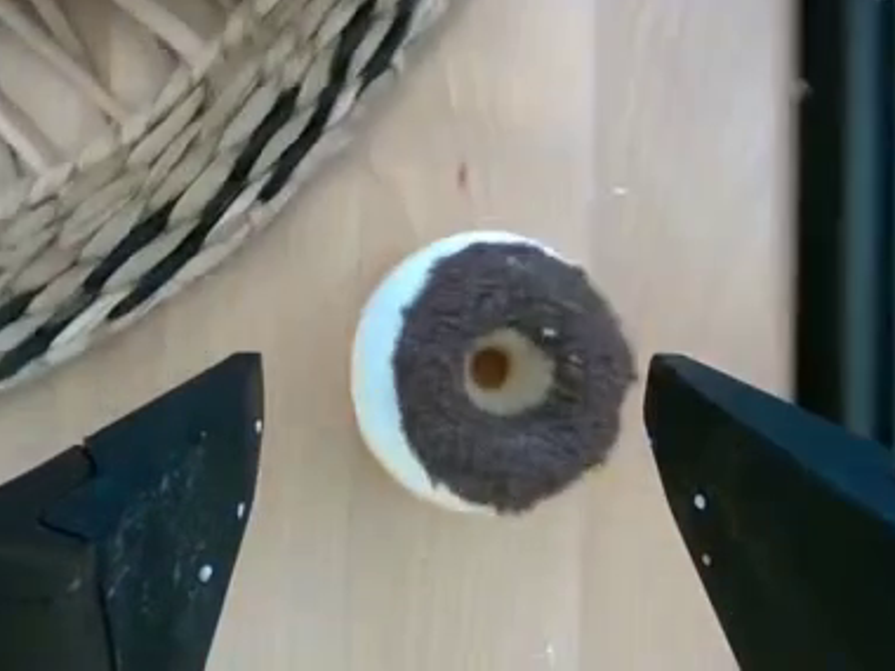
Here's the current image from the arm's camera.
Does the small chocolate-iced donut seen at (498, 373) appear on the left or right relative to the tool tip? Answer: Right.
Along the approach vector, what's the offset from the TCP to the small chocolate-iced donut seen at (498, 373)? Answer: 16 millimeters.
